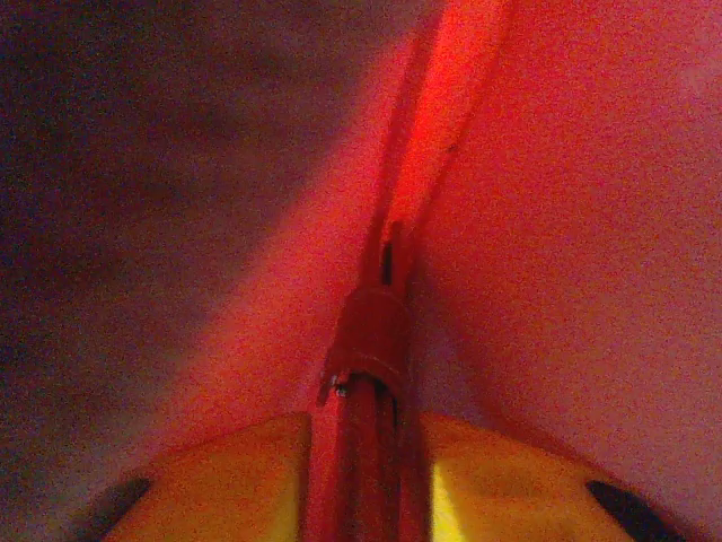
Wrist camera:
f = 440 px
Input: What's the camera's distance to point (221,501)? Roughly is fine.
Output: I'd estimate 6 cm.
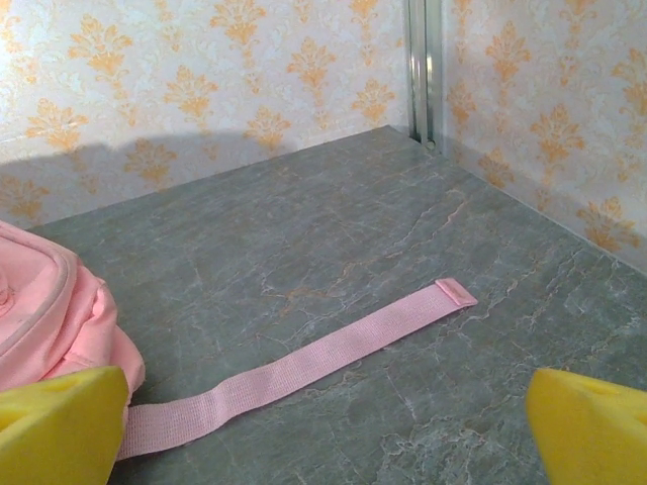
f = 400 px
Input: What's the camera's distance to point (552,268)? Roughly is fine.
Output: I'd estimate 26 cm.
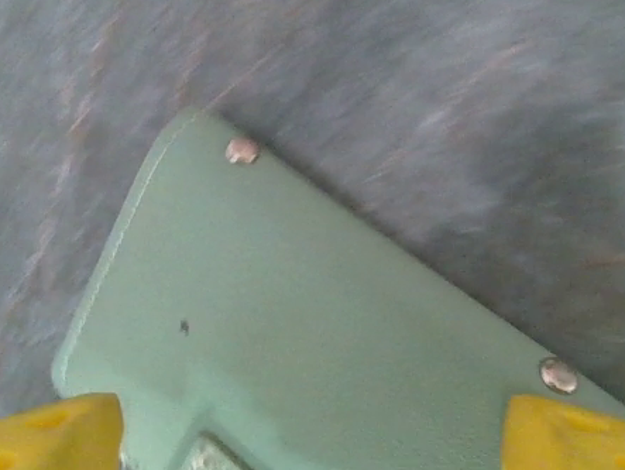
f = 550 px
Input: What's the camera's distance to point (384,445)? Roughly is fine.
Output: I'd estimate 11 cm.
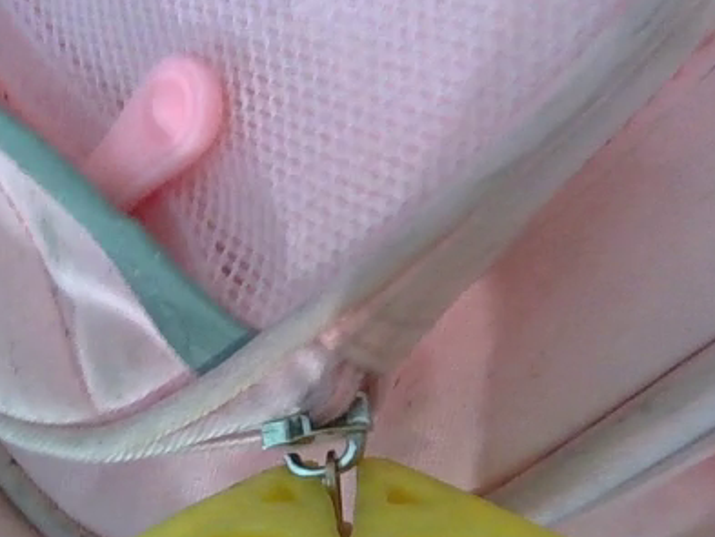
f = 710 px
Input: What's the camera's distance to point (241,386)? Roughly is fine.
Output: I'd estimate 9 cm.
